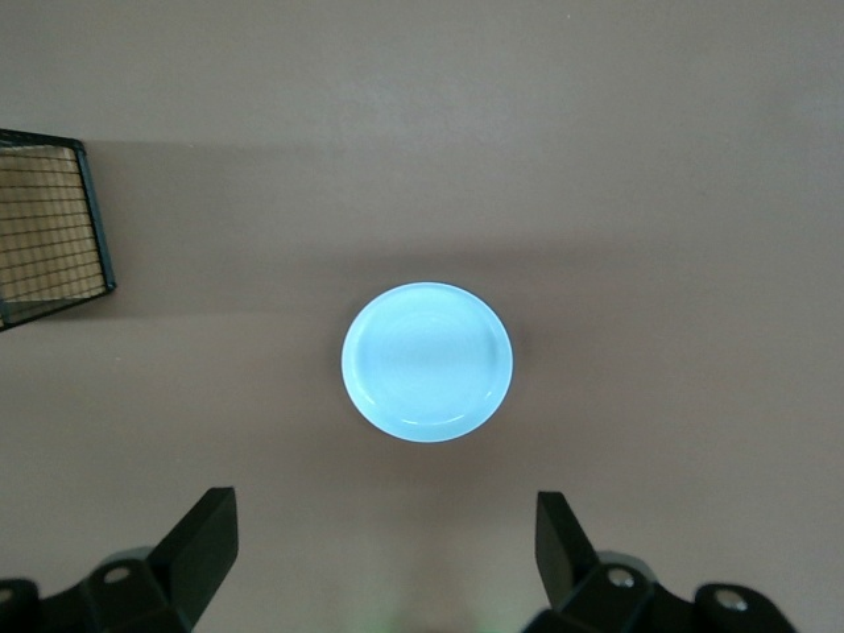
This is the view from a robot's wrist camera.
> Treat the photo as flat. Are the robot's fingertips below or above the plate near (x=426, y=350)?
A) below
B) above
A) below
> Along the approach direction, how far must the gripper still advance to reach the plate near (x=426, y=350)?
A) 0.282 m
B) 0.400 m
B) 0.400 m
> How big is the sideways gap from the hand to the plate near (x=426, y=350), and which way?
Right by 0.016 m
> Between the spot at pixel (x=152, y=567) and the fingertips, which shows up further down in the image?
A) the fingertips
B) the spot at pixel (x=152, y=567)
B) the spot at pixel (x=152, y=567)
